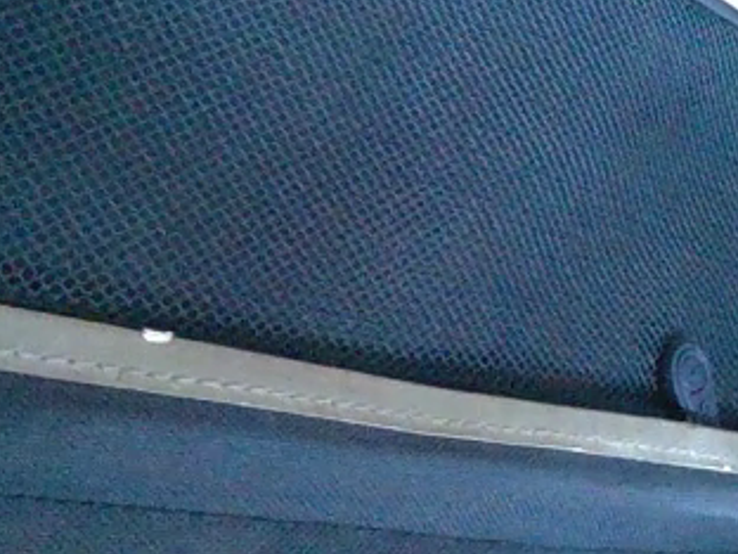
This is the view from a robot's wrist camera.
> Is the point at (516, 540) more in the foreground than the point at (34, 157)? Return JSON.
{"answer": false}
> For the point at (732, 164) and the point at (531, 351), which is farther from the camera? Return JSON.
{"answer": "point at (732, 164)"}
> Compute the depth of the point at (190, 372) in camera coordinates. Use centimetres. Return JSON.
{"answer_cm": 14.2}
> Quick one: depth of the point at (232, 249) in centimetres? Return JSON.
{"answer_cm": 15.2}
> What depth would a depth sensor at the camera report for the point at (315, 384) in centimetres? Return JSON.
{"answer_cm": 15.3}
